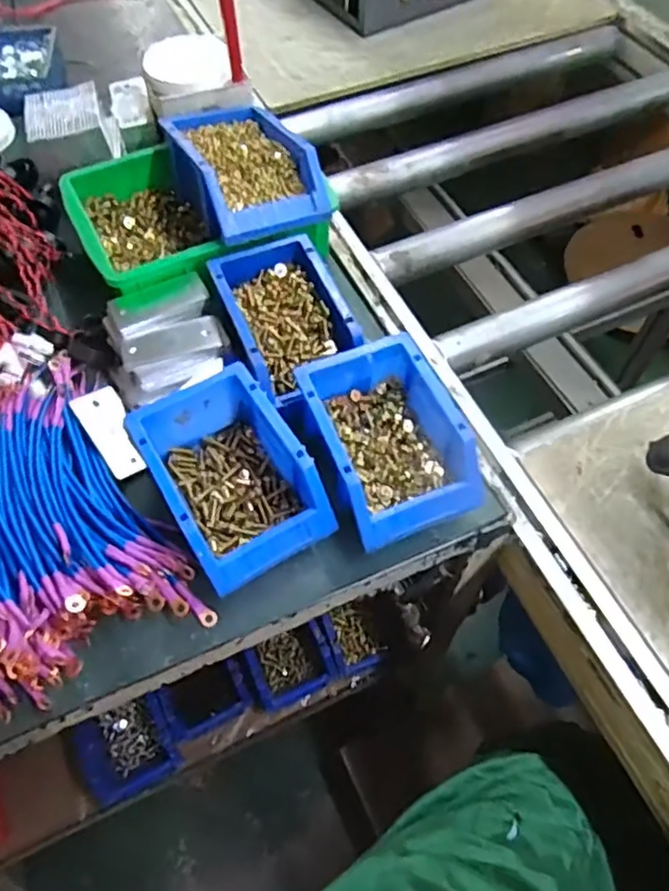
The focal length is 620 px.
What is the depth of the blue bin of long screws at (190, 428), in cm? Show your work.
Edge pixels: (184, 389), (281, 563)
Real size ≈ 16.3 cm
Apparent size = √((281 − 184)² + (563 − 389)²) = 199 px
Depth = focal length × real size ÷ apparent size = 620 × 16.3 ÷ 199 = 50.8 cm
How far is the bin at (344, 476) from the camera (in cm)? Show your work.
Edge pixels: (333, 355), (436, 525)
Real size ≈ 16.2 cm
Apparent size = √((436 − 333)² + (525 − 355)²) = 199 px
Depth = focal length × real size ÷ apparent size = 620 × 16.2 ÷ 199 = 50.5 cm
